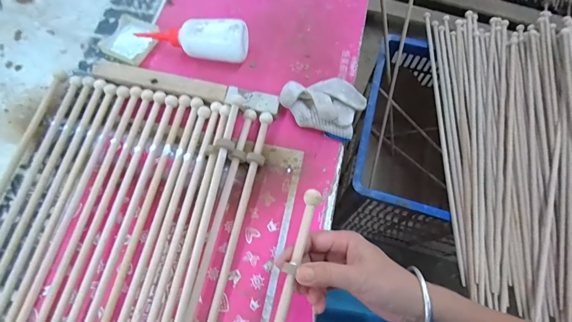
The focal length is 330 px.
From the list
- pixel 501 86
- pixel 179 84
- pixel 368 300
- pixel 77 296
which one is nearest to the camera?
pixel 368 300

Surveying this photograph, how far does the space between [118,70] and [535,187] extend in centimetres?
82.7

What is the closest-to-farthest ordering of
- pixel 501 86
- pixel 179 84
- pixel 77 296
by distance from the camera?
pixel 77 296
pixel 179 84
pixel 501 86

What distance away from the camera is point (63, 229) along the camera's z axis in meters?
0.421

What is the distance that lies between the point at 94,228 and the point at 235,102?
9.75 inches

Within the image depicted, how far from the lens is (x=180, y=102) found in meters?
0.489

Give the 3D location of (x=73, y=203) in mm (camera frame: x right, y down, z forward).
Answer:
(-282, 56, 434)

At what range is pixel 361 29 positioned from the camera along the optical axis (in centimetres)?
55.1

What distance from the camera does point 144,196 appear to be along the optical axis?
439 mm

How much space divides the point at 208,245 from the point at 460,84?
71.9 centimetres

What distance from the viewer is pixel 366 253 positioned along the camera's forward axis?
339 mm

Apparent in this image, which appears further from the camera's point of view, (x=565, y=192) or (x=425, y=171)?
(x=425, y=171)

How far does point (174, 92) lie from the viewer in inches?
19.42

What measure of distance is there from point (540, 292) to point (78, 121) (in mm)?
848

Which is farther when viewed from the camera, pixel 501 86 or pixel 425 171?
pixel 425 171

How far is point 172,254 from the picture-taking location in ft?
1.359

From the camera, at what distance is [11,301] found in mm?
386

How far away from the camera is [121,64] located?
0.508m

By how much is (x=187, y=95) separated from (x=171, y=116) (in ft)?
0.131

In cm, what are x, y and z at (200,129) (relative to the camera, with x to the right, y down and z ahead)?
(-12.4, -4.6, 47.4)

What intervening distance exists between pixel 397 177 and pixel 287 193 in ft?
2.596

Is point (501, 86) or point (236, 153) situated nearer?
point (236, 153)

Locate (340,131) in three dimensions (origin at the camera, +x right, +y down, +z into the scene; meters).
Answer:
(0.078, -0.042, 0.463)
